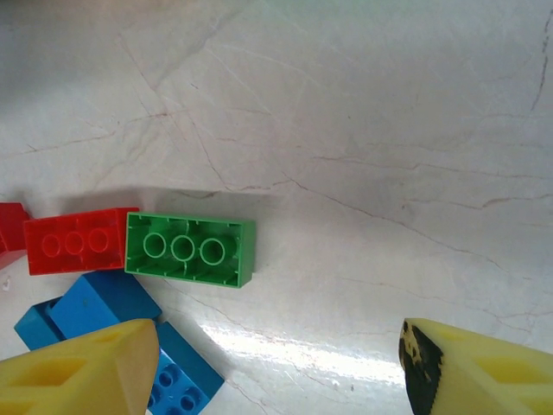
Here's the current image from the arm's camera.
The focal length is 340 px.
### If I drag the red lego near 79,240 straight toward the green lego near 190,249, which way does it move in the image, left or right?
right

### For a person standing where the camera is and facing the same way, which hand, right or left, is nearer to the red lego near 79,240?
left

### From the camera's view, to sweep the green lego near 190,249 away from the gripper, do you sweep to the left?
yes

